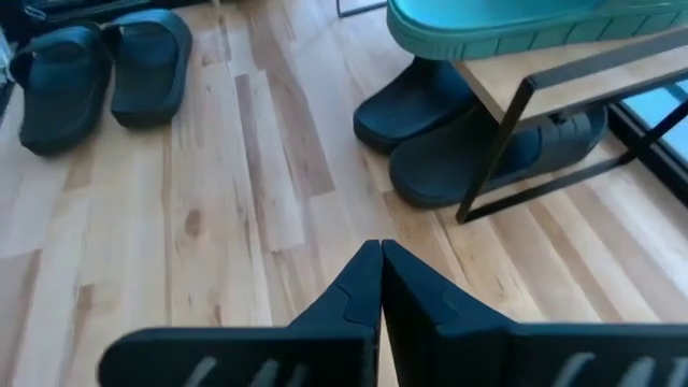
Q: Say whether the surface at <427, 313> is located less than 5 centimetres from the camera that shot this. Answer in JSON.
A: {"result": false}
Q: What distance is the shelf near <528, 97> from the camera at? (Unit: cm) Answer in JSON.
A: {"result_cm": 19.5}
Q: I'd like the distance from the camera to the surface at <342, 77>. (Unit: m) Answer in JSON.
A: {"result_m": 0.475}
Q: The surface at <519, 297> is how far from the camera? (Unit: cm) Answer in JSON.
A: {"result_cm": 30.8}
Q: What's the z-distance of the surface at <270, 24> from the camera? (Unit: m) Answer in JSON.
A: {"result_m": 0.556}
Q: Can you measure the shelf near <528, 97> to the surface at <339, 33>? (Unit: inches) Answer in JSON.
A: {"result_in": 15.9}
